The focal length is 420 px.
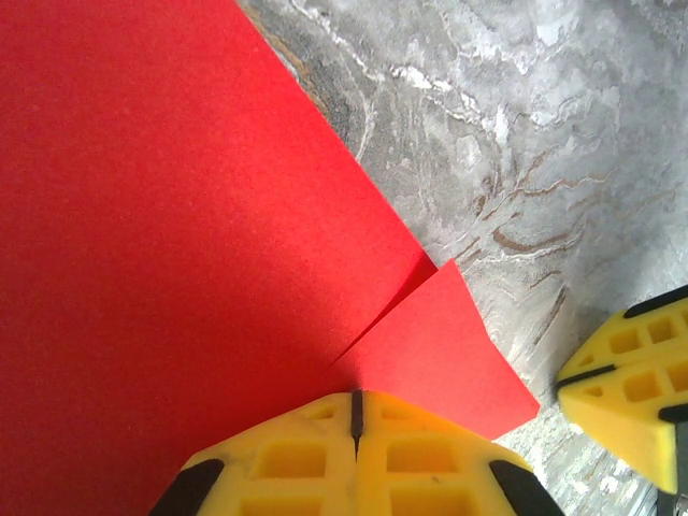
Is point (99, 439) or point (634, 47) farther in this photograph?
point (634, 47)

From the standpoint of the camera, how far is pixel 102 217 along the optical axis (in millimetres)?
58

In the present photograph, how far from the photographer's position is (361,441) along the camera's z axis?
6.8 centimetres

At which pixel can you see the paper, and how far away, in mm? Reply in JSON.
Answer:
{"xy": [162, 215], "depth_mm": 62}

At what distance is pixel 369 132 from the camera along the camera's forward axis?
0.082 meters

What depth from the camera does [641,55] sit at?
5.66 inches

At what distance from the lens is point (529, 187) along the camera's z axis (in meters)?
0.119

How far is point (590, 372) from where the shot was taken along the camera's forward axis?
0.148 metres

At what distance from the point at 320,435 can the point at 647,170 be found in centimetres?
17.2

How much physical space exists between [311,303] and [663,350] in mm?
124

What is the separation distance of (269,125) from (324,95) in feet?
0.042

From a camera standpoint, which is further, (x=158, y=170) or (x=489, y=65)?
(x=489, y=65)

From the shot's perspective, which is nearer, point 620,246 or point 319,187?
point 319,187

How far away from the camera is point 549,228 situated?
0.131m

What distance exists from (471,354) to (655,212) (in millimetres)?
129

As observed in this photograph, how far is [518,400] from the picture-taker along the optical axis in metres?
0.139

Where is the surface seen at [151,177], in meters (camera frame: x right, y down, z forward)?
(-0.028, -0.012, 0.060)

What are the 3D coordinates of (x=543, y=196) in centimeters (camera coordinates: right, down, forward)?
(5.8, -1.9, 12.5)
